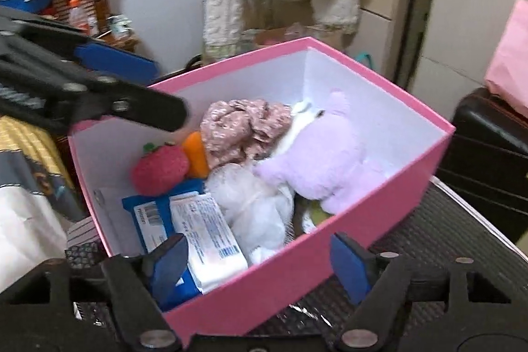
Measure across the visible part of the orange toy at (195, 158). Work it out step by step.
Actual size ≈ 4.6 cm
Edges: (190, 133), (199, 178)
Size in the image = √((199 − 190)² + (178 − 133)²) = 46 px
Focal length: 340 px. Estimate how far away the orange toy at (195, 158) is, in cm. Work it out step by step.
Distance from the camera = focal length × actual size / size in the image = 340 × 4.6 / 46 = 34.0 cm
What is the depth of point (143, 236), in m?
0.287
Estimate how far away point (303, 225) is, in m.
0.308
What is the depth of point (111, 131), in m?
0.299
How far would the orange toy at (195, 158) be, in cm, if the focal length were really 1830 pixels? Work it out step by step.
Distance from the camera = focal length × actual size / size in the image = 1830 × 4.6 / 46 = 183.0 cm
